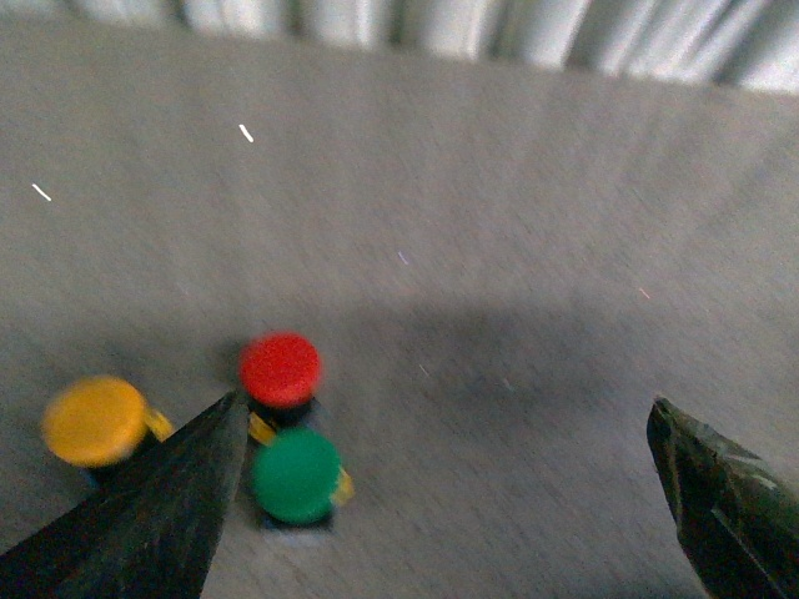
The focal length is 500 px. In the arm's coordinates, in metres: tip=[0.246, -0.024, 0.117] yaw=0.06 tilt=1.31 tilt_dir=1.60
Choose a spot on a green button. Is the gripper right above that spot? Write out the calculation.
Green button: pixel (297, 474)
Spot straight below the gripper: below the image
Gap right in the image ≈ -0.037 m
Gap up in the image ≈ 0.045 m
Image right, in the arm's axes = (cos(yaw), sin(yaw)) = (cos(0.06), sin(0.06)) = (0.998, 0.060)
Image up, in the arm's axes = (-sin(yaw), cos(yaw)) = (-0.060, 0.998)
Move = gap right · image right + gap up · image up = -0.037 · (0.998, 0.060) + 0.045 · (-0.060, 0.998) = (-0.040, 0.043) m
Target = tip + move = (0.246, -0.024) + (-0.040, 0.043) = (0.206, 0.019) m
Length of the move = √((-0.040)² + 0.043²) = 0.059 m
Lined up (within 0.02 m)? 0.059 ≥ 0.02, so no
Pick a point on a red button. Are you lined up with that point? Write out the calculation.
Red button: pixel (282, 368)
Spot straight below the gripper: below the image
Gap right in the image ≈ -0.051 m
Gap up in the image ≈ 0.094 m
Image right, in the arm's axes = (cos(yaw), sin(yaw)) = (cos(0.06), sin(0.06)) = (0.998, 0.060)
Image up, in the arm's axes = (-sin(yaw), cos(yaw)) = (-0.060, 0.998)
Move = gap right · image right + gap up · image up = -0.051 · (0.998, 0.060) + 0.094 · (-0.060, 0.998) = (-0.057, 0.091) m
Target = tip + move = (0.246, -0.024) + (-0.057, 0.091) = (0.189, 0.067) m
Length of the move = √((-0.057)² + 0.091²) = 0.107 m
Lined up (within 0.02 m)? 0.107 ≥ 0.02, so no
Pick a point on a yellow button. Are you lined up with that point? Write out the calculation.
Yellow button: pixel (95, 421)
Spot straight below the gripper: below the image
Gap right in the image ≈ -0.123 m
Gap up in the image ≈ 0.054 m
Image right, in the arm's axes = (cos(yaw), sin(yaw)) = (cos(0.06), sin(0.06)) = (0.998, 0.060)
Image up, in the arm's axes = (-sin(yaw), cos(yaw)) = (-0.060, 0.998)
Move = gap right · image right + gap up · image up = -0.123 · (0.998, 0.060) + 0.054 · (-0.060, 0.998) = (-0.126, 0.047) m
Target = tip + move = (0.246, -0.024) + (-0.126, 0.047) = (0.120, 0.023) m
Length of the move = √((-0.126)² + 0.047²) = 0.134 m
Lined up (within 0.02 m)? 0.134 ≥ 0.02, so no
